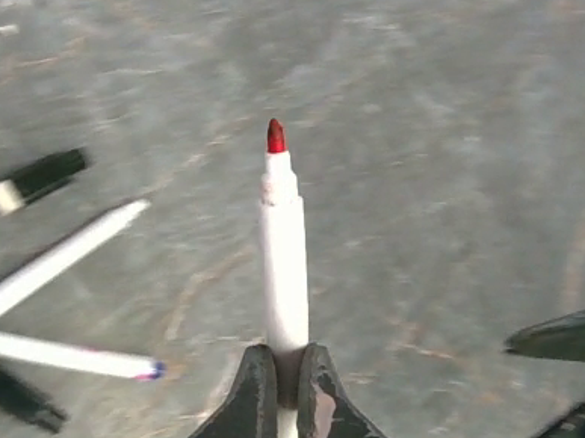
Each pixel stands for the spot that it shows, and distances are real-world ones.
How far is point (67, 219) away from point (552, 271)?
12.51 inches

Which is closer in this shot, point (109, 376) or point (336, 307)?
point (109, 376)

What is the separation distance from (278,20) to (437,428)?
236 millimetres

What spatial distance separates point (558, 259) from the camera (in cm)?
44.1

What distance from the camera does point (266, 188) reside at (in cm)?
12.7

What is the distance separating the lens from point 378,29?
37.4 cm

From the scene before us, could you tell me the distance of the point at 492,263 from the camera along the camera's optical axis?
0.402 meters

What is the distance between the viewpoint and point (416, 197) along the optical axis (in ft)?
1.226

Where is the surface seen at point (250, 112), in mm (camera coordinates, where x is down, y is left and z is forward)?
(-50, 20, 319)

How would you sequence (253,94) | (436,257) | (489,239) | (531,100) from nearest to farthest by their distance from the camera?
(253,94), (436,257), (489,239), (531,100)

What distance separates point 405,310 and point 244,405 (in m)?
0.265

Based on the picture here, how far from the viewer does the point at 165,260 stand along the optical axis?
11.20 inches

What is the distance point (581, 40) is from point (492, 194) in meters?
0.164

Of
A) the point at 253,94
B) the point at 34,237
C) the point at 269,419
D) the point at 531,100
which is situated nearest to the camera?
the point at 269,419

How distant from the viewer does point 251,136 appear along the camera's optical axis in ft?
1.041

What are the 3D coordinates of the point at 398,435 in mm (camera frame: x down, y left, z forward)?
(117, -57, 343)

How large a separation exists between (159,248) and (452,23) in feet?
0.785

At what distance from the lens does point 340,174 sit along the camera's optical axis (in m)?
0.345

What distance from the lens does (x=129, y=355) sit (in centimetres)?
26.9

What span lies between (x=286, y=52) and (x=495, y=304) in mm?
197

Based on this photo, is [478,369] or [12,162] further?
[478,369]

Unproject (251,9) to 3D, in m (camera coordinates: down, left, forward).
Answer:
(-0.101, 0.020, 0.328)
